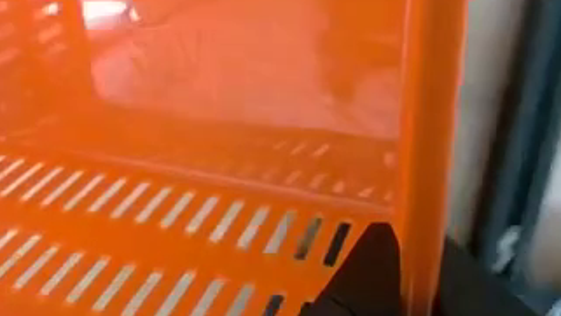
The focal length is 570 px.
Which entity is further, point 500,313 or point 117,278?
point 117,278

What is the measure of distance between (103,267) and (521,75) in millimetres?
159

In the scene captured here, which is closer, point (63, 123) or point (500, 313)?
point (500, 313)

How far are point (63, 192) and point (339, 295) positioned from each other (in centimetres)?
13.3

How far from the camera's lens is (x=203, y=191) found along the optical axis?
18.6cm

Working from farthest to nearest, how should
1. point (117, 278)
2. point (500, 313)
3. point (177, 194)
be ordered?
1. point (177, 194)
2. point (117, 278)
3. point (500, 313)

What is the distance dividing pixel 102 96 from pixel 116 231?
0.07m

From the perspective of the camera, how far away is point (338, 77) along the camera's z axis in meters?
0.19

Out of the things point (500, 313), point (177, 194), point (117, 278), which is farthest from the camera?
point (177, 194)

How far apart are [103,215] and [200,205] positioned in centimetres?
2.8

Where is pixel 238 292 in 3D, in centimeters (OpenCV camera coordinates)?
(-1.0, 3.4, 14.4)

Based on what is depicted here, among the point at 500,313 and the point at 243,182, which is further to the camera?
the point at 243,182

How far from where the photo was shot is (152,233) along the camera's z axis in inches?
6.53

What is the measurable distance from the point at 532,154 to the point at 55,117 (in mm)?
181

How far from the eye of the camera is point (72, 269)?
0.15m

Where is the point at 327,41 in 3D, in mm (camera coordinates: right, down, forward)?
(16, -38, 184)

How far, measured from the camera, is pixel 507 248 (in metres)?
0.22

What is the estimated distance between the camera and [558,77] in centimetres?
20.3

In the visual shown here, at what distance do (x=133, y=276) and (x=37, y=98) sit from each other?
0.332 feet

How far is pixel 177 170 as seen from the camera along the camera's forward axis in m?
0.20

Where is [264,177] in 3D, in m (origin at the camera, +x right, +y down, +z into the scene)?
(-0.005, 0.006, 0.193)

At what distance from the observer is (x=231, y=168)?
19.6 cm

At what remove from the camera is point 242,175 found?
0.638ft
